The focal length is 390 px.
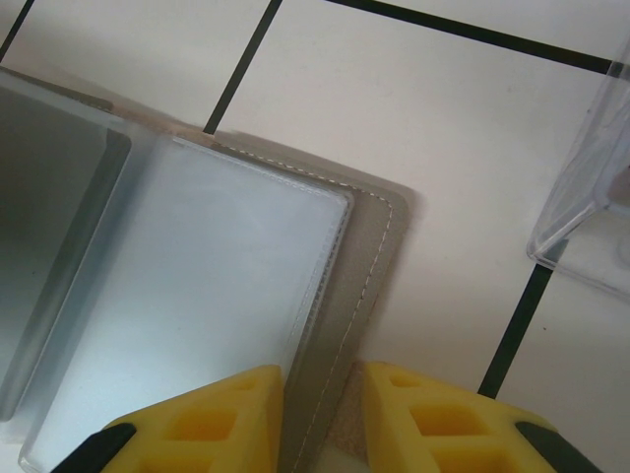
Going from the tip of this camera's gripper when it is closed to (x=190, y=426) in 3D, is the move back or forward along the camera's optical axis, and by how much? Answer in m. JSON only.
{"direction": "back", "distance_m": 0.023}

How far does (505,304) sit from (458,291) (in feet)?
0.04

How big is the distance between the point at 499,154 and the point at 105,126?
11.2cm

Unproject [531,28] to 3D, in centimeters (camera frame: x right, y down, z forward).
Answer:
(5.6, -5.5, 10.0)

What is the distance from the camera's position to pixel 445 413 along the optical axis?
2.77 inches

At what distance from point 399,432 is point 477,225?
0.06m

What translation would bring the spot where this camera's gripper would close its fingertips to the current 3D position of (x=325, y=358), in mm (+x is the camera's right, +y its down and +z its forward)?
(1, -6, 2)

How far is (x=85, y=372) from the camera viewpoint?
0.11 meters

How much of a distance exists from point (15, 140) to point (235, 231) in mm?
85

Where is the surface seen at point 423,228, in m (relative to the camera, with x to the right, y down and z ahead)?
(0.028, -0.003, 0.098)

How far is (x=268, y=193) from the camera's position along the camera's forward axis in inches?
4.04

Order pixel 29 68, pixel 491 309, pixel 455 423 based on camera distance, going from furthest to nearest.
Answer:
pixel 29 68, pixel 491 309, pixel 455 423

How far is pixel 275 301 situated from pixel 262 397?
2.9 cm

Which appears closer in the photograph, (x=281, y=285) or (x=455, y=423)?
(x=455, y=423)

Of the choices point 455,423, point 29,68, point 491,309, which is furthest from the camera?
point 29,68

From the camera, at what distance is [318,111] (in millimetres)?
111

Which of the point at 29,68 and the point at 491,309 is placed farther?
the point at 29,68

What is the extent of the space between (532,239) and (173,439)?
0.09 meters

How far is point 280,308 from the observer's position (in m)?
0.10

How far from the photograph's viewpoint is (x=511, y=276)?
0.09 m

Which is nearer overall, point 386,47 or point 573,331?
point 573,331

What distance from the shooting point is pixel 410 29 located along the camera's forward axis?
0.11 metres

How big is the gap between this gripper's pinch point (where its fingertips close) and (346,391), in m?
0.006

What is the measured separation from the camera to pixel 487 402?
0.07 meters

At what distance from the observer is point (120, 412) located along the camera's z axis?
0.10 meters

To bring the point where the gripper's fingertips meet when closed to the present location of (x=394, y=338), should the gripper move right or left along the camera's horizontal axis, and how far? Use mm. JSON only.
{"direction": "right", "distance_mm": 18}

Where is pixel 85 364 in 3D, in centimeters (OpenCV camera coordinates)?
(-6.3, 3.4, 10.6)
